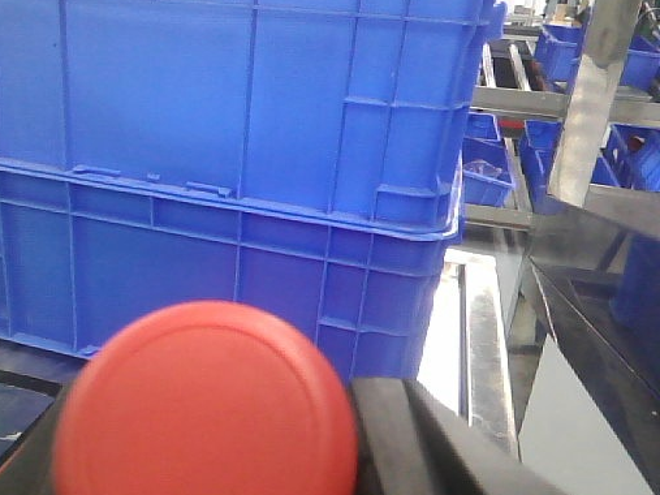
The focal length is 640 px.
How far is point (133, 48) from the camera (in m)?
0.437
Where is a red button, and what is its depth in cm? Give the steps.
Pixel: (205, 464)
Opposite edges: (56, 444), (354, 444)
Size in pixels = 354 - 56 = 298 px
Physical size ≈ 3.8 cm
Depth = focal length × physical size / size in pixels = 640 × 3.8 / 298 = 8.2 cm
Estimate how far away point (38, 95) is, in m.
0.473
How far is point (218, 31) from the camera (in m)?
0.415
